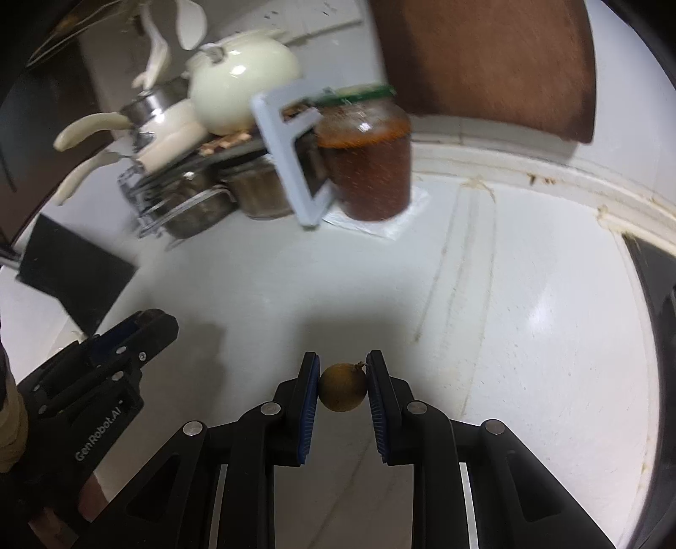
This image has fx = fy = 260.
<question>How far back from the lens is the longan at column 342, row 387 (centimeters)? Answer in a sentence.</question>
<answer>I'd estimate 11.0 centimetres.</answer>
<question>how far away is point column 225, row 242 from the camera in this shot
Report lengths in centimeters. Answer in a sentence.</question>
<answer>Its depth is about 34.5 centimetres.</answer>
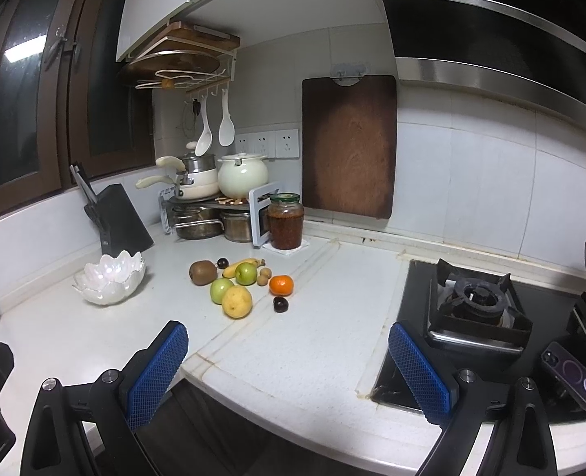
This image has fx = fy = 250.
<question>How far back from the lens is point column 388, row 167 (centimeters)? Answer in a sentence.</question>
<answer>I'd estimate 60.0 centimetres.</answer>
<question>how far away is the fruits at column 239, row 290 from the camera in this shot
Report lengths in centimeters. Answer in a sentence.</question>
<answer>Its depth is about 42.0 centimetres.</answer>
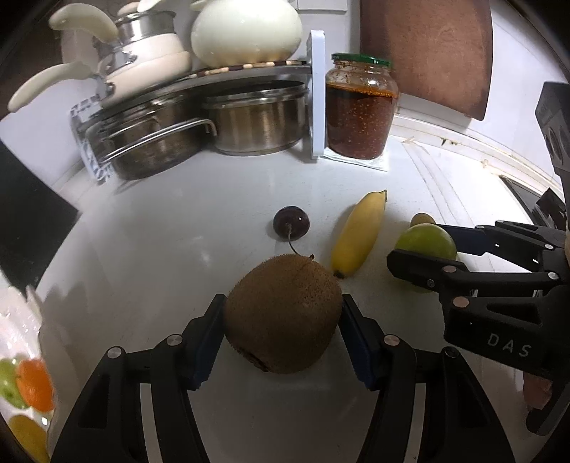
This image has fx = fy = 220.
<question>How far back from the lens is point column 346, row 83 (centimeters)? Answer in a sentence.</question>
<answer>I'd estimate 20.0 centimetres.</answer>
<question>how far away is the kiwi at column 283, row 313 from the camera in this shot
Report lengths in centimeters. Answer in a sentence.</question>
<answer>Its depth is about 8.4 centimetres.</answer>
